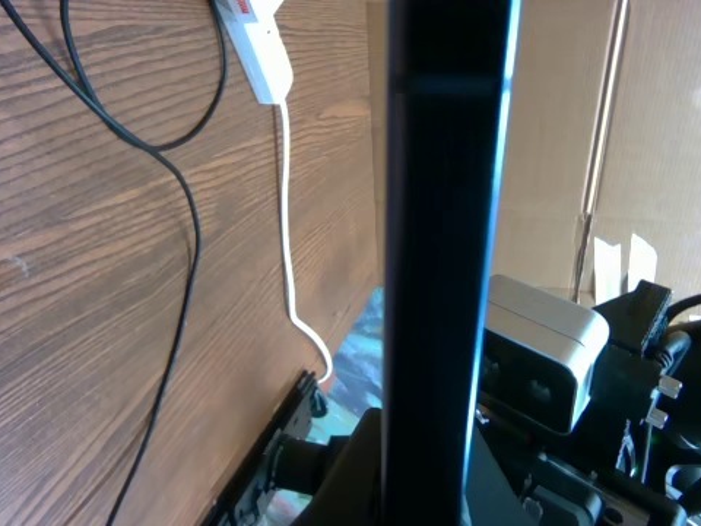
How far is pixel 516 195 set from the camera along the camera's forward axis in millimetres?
926

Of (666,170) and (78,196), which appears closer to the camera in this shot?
(78,196)

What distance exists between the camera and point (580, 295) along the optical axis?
968 mm

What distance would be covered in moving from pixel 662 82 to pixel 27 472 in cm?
97.2

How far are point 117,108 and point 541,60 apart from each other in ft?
2.34

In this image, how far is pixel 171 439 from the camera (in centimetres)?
47.5

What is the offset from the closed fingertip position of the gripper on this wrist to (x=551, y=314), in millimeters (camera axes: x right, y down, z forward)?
(55, -18, 49)

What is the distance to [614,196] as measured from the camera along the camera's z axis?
862mm

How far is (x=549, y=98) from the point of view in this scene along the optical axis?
830mm

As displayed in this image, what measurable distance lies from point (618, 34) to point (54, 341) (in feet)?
2.91

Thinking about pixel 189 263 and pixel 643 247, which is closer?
pixel 189 263

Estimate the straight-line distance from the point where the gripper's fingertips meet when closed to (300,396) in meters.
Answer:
0.64

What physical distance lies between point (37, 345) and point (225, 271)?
21.5cm

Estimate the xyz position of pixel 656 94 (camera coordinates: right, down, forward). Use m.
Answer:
(0.529, -0.293, 0.769)

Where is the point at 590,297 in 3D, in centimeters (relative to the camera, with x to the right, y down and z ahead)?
(51.0, 7.3, 96.2)

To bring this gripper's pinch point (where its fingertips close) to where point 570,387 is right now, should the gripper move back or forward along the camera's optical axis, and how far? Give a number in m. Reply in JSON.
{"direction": "forward", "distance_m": 0.041}

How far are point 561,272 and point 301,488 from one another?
0.68m

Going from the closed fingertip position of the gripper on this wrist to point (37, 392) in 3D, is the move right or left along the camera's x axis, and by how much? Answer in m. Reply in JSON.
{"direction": "left", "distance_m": 0.220}

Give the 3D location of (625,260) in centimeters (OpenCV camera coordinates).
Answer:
(55.6, -0.4, 90.7)

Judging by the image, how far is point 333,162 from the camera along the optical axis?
0.79m

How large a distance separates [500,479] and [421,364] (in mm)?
25

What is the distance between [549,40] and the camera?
2.601 feet

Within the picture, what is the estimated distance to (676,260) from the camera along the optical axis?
87.4 cm

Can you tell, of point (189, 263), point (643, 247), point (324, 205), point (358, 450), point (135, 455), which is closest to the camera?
point (358, 450)

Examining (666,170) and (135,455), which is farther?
(666,170)

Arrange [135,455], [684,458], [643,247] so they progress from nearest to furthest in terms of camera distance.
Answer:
[684,458] → [135,455] → [643,247]

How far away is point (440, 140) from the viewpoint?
4.7cm
